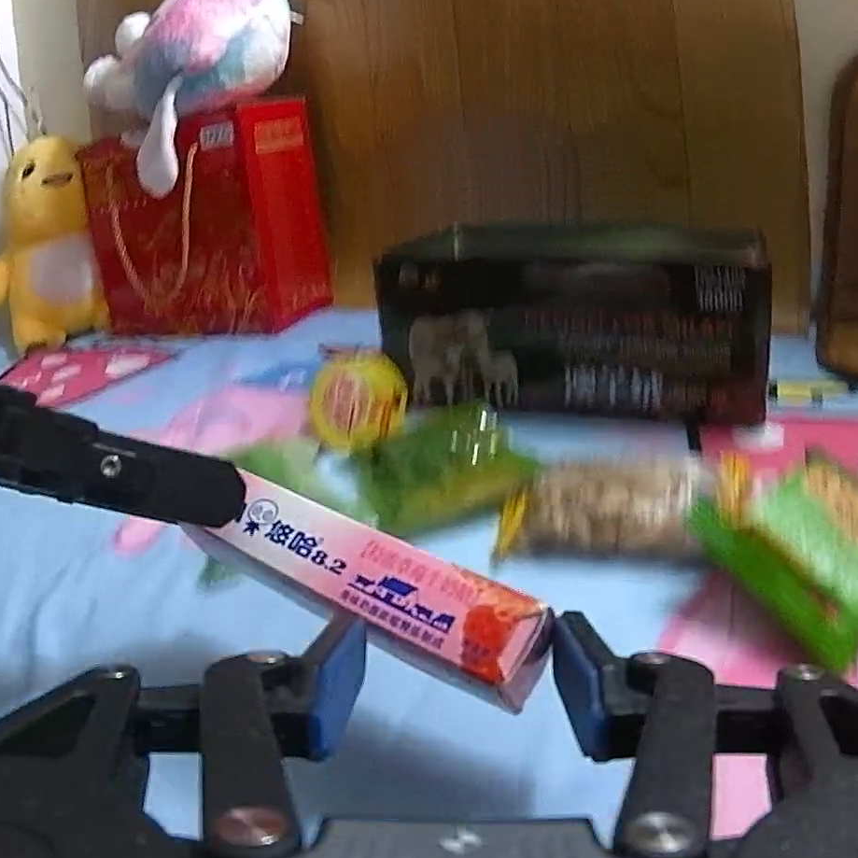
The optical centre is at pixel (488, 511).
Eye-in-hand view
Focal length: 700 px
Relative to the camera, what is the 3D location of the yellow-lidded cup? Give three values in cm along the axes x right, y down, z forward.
(-4.7, -3.1, 32.4)
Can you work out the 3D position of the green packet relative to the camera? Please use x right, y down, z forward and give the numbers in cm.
(-0.9, 0.2, 27.9)
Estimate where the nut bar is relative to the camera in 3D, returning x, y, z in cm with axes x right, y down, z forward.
(5.5, 1.6, 24.0)
